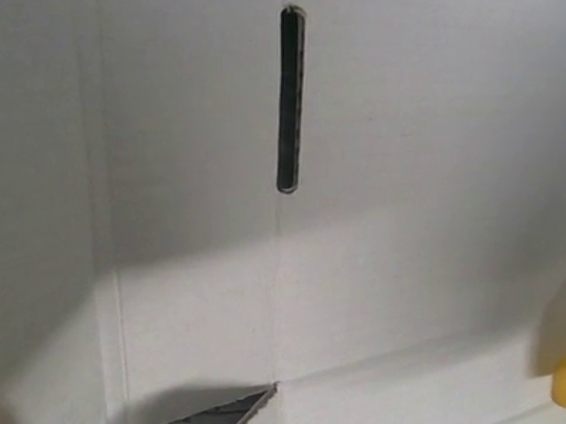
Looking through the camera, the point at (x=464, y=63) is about 156 mm away.
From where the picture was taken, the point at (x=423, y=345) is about 168 mm away.
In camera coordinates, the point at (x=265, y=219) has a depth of 131 mm.
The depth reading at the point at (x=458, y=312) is 174 mm.
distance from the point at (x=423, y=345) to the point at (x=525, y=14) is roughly 98 mm
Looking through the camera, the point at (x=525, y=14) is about 166 mm away.
